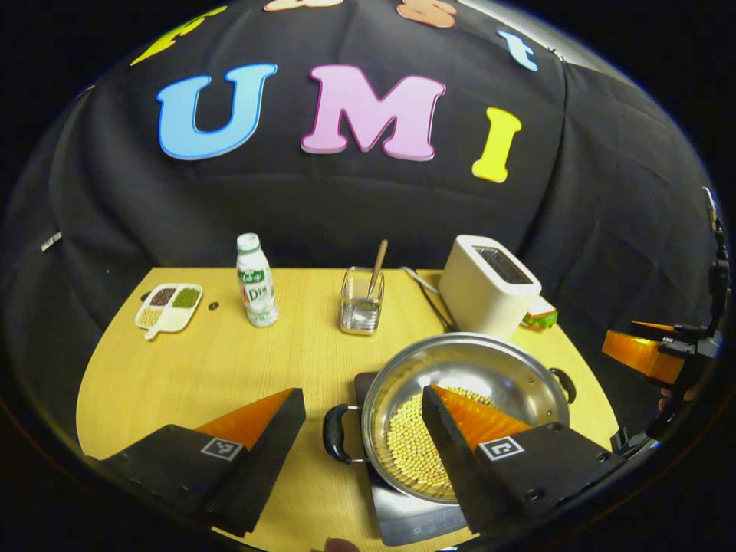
The distance between the camera and point (x=527, y=190) comes out to 70.3cm.
Between point (x=351, y=128) and point (x=342, y=398), the object deeper in the scene is point (x=351, y=128).
Measured from the camera, the farther of point (x=355, y=412) and point (x=382, y=173) is point (x=382, y=173).
The camera sees point (x=392, y=187) at a depth of 62.9cm.
Point (x=182, y=206) sits 51.0cm from the camera.
